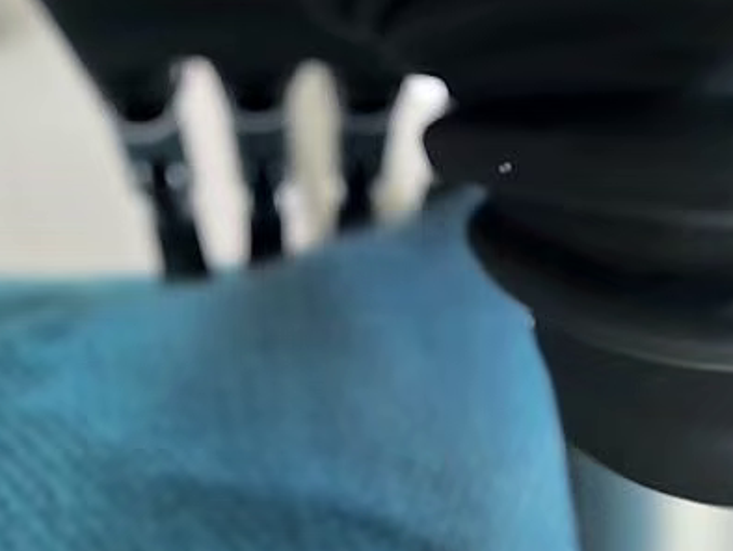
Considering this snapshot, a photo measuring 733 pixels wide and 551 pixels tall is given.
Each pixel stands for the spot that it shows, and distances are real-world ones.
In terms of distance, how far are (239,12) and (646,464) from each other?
10.0cm

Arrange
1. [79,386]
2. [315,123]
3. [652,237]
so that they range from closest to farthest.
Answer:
[652,237] < [79,386] < [315,123]

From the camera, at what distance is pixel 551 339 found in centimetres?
8.7

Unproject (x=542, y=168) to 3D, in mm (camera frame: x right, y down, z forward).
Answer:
(19, -12, 67)

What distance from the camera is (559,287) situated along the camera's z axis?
7.4 centimetres

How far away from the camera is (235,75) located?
0.105m

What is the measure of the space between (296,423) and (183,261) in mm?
72

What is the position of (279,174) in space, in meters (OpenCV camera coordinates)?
(-0.022, -0.025, 0.148)

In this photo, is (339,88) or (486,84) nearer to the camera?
(486,84)

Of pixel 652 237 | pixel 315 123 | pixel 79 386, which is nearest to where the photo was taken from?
pixel 652 237

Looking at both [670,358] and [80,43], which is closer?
[670,358]

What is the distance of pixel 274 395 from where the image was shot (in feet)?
0.327

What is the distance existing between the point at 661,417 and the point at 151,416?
7.7cm

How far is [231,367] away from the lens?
0.328ft

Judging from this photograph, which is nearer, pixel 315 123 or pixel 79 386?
pixel 79 386

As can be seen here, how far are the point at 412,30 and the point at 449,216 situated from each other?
0.068 meters

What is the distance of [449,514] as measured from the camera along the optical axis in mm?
100

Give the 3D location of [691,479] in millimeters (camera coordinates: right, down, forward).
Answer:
(48, 30, 86)

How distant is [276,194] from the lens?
154mm

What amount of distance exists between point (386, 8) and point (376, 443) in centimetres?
7.0

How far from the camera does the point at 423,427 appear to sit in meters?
0.118

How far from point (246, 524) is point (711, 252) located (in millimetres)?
74

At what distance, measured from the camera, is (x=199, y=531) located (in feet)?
0.285
